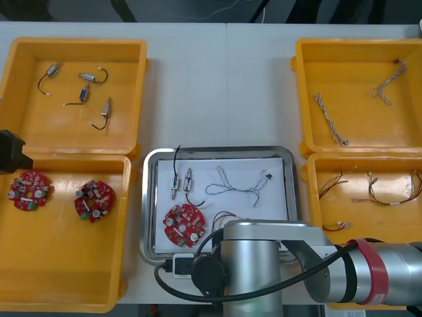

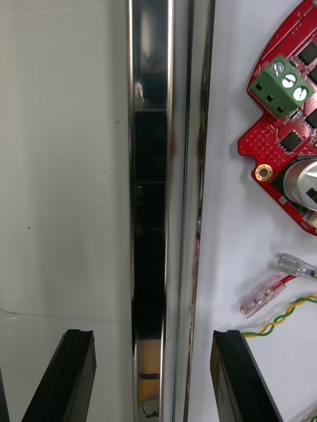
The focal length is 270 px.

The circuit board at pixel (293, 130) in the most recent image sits 9.1 centimeters from the camera.
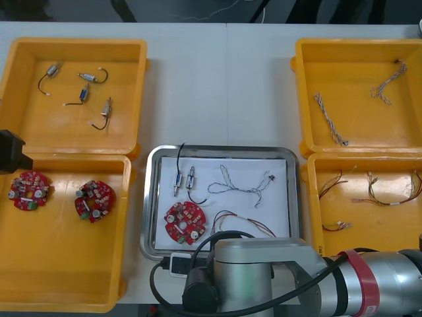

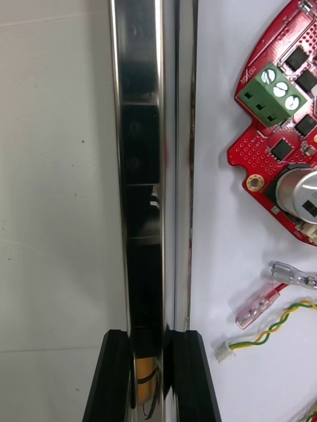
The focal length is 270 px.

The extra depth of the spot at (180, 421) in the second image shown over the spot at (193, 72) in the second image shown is 5.4 centimeters.
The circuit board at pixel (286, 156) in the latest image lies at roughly 8.6 centimeters from the camera.
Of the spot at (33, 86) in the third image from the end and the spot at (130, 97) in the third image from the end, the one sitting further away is the spot at (33, 86) in the third image from the end.
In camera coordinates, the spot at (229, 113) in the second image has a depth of 9.6 centimeters.
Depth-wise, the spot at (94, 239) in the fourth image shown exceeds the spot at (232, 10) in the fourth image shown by 2.2 centimeters.
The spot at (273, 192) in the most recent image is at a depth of 8.8 centimeters.
